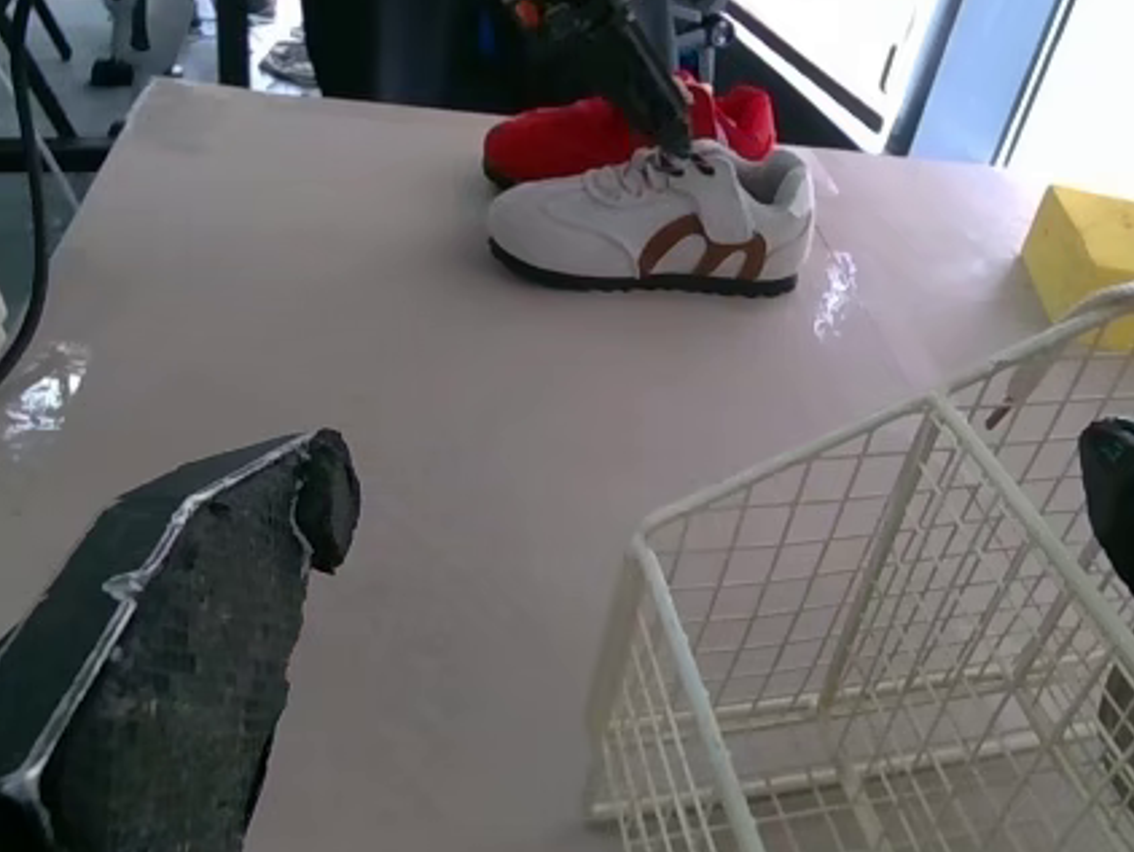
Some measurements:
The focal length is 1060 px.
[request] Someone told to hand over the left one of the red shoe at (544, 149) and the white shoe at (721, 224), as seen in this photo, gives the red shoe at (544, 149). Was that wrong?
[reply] no
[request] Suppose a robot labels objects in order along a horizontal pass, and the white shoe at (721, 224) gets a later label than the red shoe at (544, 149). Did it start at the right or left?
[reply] left
